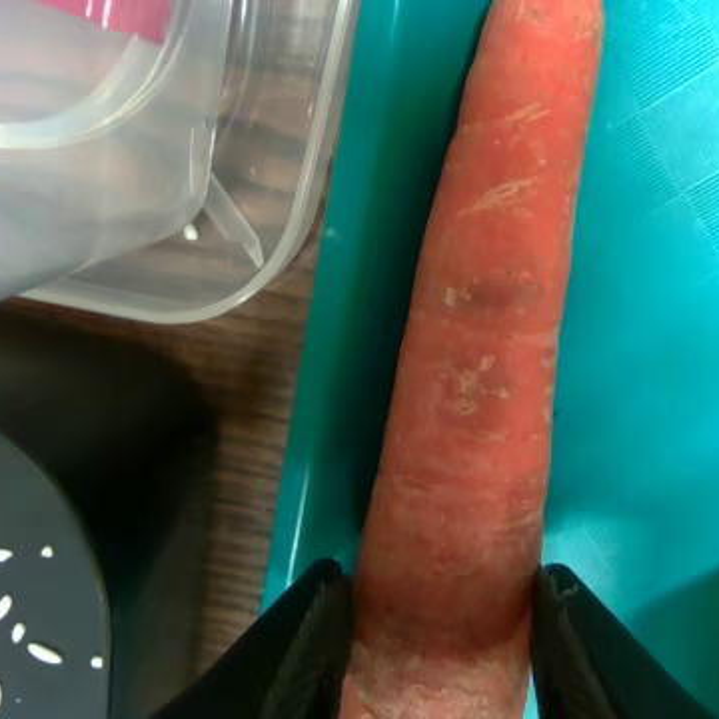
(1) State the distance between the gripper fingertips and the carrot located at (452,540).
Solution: 2 cm
